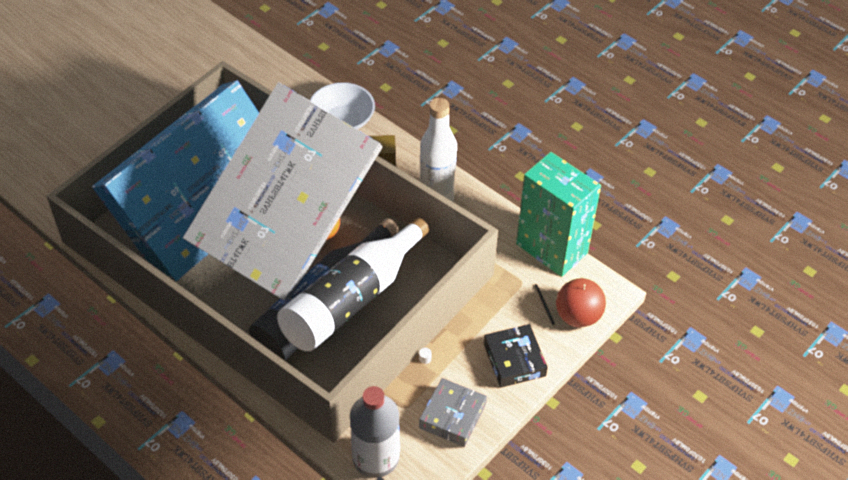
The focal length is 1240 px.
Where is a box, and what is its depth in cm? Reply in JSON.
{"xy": [556, 214], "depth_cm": 194.4}
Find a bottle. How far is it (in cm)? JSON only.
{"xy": [438, 152], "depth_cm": 201.1}
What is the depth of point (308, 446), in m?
1.844
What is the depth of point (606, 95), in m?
3.618
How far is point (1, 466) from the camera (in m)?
2.157
